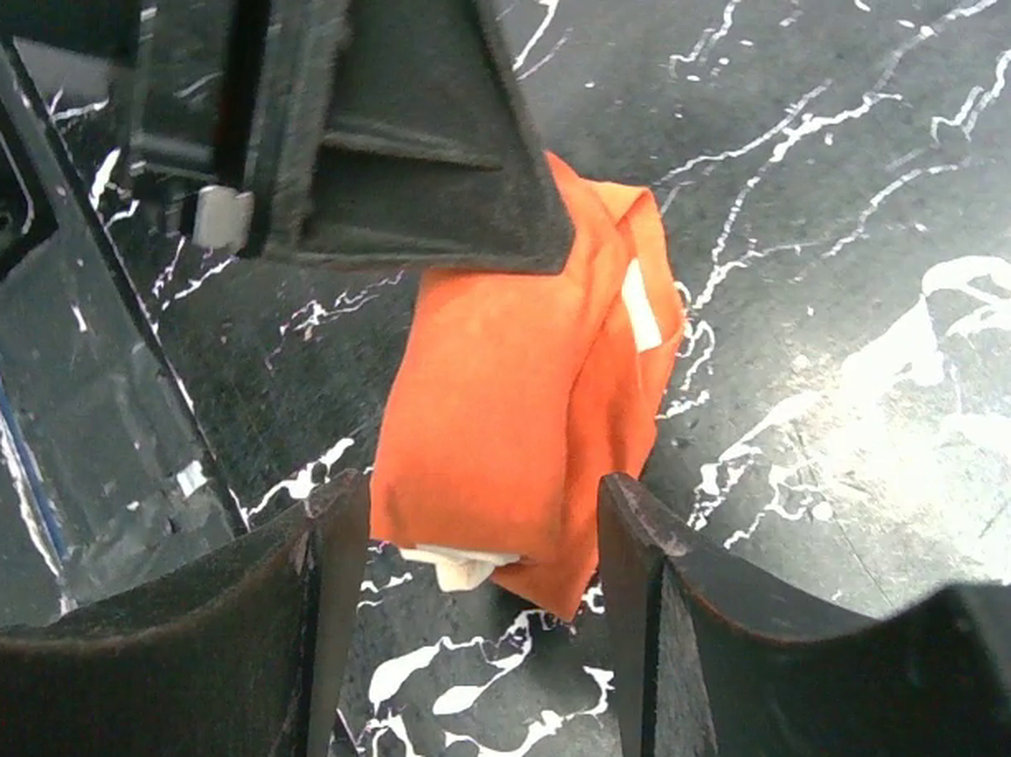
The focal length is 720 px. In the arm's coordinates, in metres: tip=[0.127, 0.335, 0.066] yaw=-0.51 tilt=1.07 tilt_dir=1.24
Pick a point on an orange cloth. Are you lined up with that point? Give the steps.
Orange cloth: at (528, 391)
Spot straight below the gripper: (496, 489)
Gap right in the picture ≈ 0.007 m
Gap up in the picture ≈ 0.022 m
Picture right, in the arm's axes = (cos(yaw), sin(yaw)) = (cos(-0.51), sin(-0.51)) = (0.873, -0.488)
Picture up, in the arm's axes = (-sin(yaw), cos(yaw)) = (0.488, 0.873)
Move = gap right × picture right + gap up × picture up = 0.007 × (0.873, -0.488) + 0.022 × (0.488, 0.873) = (0.017, 0.016) m
New position = tip + move = (0.127, 0.335) + (0.017, 0.016) = (0.144, 0.351) m
Length of the move = √(0.017² + 0.016²) = 0.023 m
Lined up (within 0.02 m)? 0.023 ≥ 0.02, so no
